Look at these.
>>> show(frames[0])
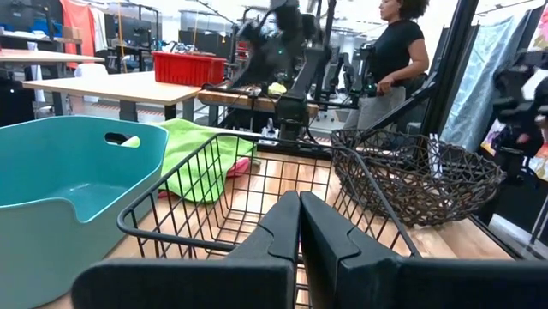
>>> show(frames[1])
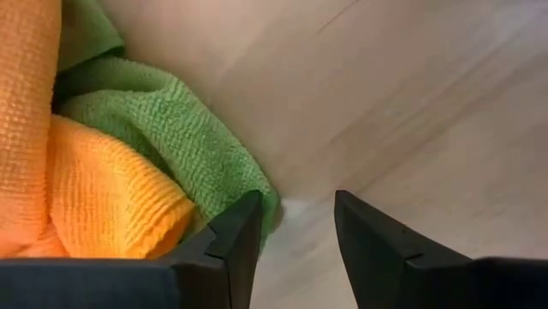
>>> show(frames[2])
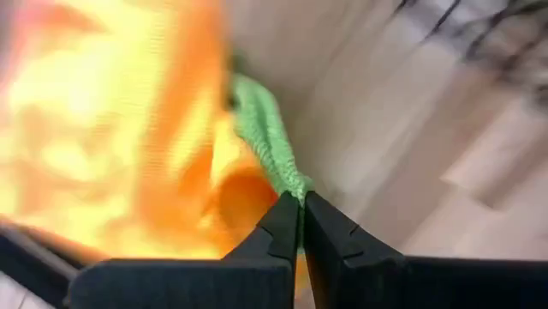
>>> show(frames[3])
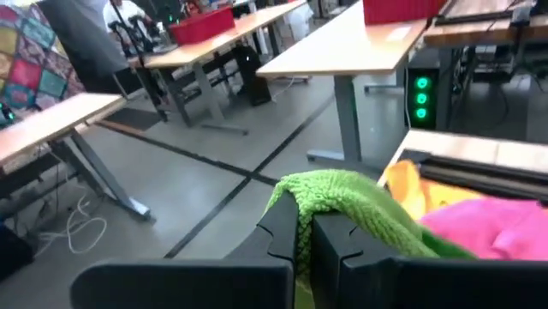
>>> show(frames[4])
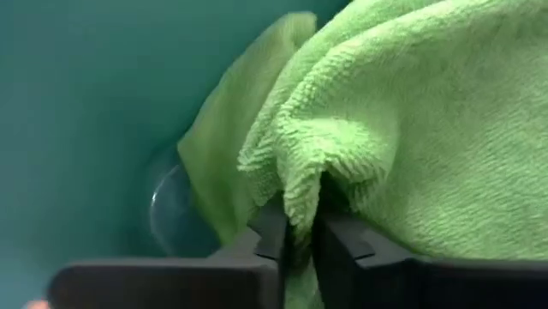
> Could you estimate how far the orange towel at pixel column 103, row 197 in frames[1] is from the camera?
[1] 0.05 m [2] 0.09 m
2
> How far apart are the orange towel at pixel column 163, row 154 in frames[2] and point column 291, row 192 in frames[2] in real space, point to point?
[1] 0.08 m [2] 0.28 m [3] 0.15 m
1
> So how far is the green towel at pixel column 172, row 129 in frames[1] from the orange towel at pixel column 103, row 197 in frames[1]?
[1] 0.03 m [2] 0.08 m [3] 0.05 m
1
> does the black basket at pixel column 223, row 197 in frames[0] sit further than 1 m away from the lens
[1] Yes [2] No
2
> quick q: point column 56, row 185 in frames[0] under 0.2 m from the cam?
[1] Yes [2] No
2
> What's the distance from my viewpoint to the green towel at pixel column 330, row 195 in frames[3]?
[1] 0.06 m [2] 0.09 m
2
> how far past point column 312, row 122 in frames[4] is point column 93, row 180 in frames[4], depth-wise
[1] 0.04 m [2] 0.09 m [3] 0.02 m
3
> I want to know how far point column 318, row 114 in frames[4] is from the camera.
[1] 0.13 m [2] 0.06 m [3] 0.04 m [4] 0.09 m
4
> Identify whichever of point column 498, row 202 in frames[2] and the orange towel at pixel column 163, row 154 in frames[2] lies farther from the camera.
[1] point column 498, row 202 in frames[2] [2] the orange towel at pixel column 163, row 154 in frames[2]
1
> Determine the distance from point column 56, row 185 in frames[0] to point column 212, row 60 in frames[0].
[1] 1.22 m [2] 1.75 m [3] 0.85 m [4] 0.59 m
2
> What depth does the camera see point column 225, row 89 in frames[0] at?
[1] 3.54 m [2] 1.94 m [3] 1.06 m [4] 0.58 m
2
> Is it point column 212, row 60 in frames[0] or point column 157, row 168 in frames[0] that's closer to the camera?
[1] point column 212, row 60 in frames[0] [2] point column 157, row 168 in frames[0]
2
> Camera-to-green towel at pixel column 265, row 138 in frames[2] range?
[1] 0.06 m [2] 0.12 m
2
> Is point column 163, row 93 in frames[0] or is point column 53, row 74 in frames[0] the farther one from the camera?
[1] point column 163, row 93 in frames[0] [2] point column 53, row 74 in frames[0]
2
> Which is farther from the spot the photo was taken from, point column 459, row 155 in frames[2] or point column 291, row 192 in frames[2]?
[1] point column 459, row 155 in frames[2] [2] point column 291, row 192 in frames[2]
1
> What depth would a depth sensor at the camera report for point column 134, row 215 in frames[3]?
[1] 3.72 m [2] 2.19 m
2
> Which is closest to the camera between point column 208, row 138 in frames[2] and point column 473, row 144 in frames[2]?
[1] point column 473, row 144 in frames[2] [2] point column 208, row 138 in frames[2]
2
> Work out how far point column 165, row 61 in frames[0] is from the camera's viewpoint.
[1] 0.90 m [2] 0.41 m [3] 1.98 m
3
